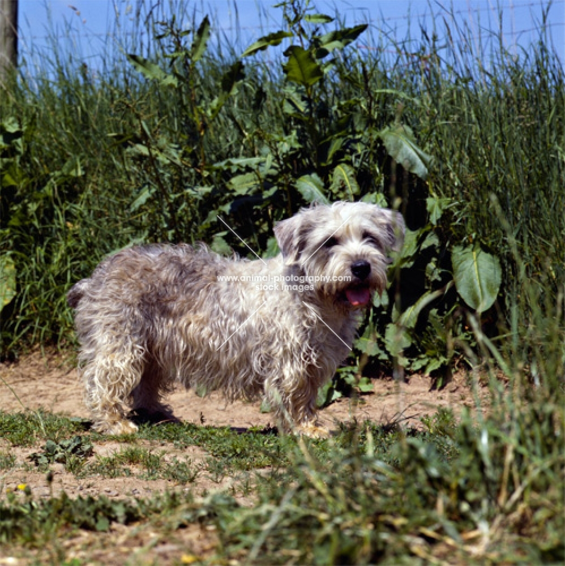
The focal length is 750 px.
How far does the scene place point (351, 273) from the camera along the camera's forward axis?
15.3ft

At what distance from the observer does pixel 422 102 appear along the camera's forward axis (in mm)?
6902

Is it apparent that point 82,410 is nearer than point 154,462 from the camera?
No

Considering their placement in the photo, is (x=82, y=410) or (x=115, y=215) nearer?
(x=82, y=410)

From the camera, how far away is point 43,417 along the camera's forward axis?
17.4 ft

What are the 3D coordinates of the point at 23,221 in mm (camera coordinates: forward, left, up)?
(7707, 2668, 633)

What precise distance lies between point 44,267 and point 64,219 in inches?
22.1

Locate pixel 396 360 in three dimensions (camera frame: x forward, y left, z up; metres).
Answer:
(3.46, -0.53, -0.36)

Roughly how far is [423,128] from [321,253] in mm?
2432

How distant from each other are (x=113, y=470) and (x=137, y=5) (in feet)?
19.4

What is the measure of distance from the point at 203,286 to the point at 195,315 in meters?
0.22

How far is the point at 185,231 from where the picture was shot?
7.04m

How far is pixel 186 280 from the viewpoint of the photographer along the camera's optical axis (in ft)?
17.9

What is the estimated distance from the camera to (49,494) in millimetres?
3514

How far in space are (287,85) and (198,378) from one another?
11.5 feet

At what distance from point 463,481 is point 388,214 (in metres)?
2.96

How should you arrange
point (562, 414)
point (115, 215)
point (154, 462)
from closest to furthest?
1. point (562, 414)
2. point (154, 462)
3. point (115, 215)

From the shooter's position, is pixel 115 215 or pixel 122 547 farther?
pixel 115 215

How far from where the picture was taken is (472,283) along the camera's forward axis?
19.5ft

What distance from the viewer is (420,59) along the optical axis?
715 cm

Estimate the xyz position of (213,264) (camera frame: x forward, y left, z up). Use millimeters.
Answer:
(5531, 509, 140)

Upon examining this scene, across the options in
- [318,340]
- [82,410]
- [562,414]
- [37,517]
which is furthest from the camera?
[82,410]

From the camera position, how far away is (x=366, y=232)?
193 inches
